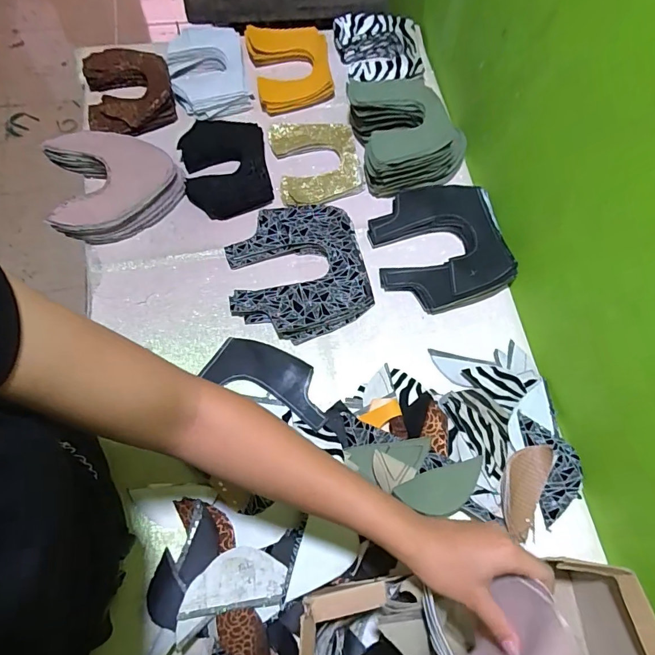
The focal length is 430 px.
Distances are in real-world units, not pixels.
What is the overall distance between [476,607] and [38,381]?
34.1 centimetres

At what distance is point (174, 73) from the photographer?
77.0 cm

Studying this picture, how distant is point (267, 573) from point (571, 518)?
1.245 ft

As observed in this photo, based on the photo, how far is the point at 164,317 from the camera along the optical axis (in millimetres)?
604

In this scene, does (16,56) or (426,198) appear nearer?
(426,198)

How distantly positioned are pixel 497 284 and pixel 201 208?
45.7 centimetres

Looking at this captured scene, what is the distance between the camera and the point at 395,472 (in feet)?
1.612

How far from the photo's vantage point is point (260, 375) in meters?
0.562

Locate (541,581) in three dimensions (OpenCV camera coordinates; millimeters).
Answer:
(164, 195, 319)

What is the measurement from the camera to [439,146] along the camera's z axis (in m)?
0.661

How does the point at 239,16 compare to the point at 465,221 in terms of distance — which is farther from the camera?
the point at 239,16

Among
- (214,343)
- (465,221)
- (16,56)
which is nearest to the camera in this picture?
(214,343)

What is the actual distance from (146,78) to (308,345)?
547 millimetres

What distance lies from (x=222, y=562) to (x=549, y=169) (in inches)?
24.77

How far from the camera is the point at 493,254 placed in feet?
2.087

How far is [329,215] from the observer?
2.123ft

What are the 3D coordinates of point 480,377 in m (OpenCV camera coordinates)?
(0.205, 0.069, 0.579)

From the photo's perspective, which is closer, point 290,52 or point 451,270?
point 451,270

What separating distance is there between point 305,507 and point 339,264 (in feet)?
1.200

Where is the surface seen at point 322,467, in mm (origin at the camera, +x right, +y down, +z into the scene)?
(-4, 112, 337)

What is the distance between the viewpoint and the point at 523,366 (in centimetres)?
59.2

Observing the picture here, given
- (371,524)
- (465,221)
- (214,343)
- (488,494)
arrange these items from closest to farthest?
(371,524) → (488,494) → (214,343) → (465,221)

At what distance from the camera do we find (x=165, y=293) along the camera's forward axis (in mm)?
618
